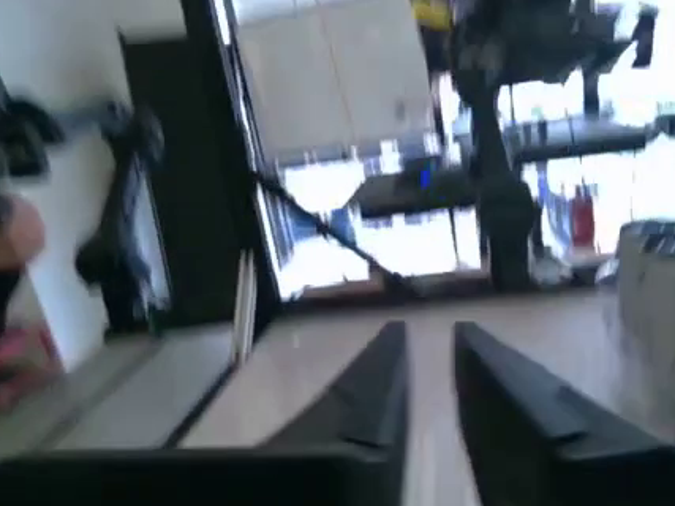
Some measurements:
<question>Can you tell how far the surface at (500, 62) is from the camera (cm)? Return JSON.</question>
<answer>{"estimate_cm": 42.9}</answer>
<question>Depth of the surface at (563, 332) from the viewer (cm)? Return JSON.</question>
<answer>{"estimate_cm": 56.9}</answer>
<question>Tell me how far into the scene the surface at (486, 223) sits, measured from the camera. Use cm. Return JSON.</question>
<answer>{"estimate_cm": 68.5}</answer>
<question>What's the range from the camera to the surface at (162, 339) (cm)? Return JSON.</question>
<answer>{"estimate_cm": 81.2}</answer>
<question>Is the surface at (441, 478) at a shallower depth than the surface at (173, 321)? Return JSON.</question>
<answer>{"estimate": true}</answer>
<question>Need depth of the surface at (648, 419) from the camera. Use cm. Return JSON.</question>
<answer>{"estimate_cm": 38.9}</answer>
